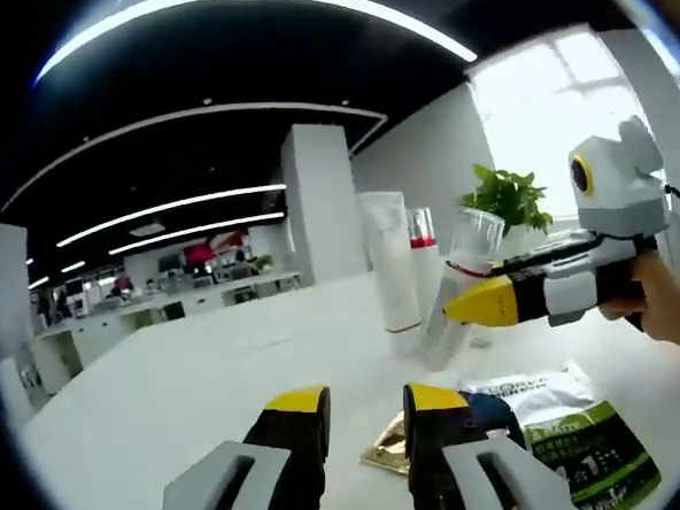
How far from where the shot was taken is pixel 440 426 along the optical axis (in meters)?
0.061

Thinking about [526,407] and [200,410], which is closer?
[526,407]

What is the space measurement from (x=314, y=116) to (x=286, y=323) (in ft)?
9.864

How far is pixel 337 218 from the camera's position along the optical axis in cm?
286.1

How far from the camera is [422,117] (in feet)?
8.315

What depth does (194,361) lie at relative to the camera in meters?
0.308

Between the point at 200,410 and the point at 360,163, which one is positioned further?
the point at 360,163

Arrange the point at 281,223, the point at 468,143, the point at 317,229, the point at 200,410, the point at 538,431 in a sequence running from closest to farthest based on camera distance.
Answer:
the point at 538,431, the point at 200,410, the point at 468,143, the point at 317,229, the point at 281,223

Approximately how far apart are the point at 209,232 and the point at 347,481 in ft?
16.485

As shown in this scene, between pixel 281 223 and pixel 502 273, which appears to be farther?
pixel 281 223

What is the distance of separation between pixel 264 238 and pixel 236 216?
0.744 metres

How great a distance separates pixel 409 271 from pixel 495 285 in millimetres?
147

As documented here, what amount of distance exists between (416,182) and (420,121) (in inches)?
31.62

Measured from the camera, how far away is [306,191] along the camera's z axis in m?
2.744

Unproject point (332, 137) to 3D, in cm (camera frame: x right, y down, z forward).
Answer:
(-12.1, -154.1, 291.8)

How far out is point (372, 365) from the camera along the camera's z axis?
23.9 centimetres

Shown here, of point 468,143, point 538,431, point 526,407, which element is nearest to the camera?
point 538,431

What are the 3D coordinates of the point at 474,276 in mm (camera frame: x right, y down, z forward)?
(86, 12, 137)

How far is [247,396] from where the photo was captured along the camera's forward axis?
20.3 centimetres

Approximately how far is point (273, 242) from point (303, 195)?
7.114ft

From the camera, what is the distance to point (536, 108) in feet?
4.378

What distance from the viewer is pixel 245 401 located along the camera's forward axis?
0.194 m

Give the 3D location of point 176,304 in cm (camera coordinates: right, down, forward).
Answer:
(-158.4, 43.7, 191.3)
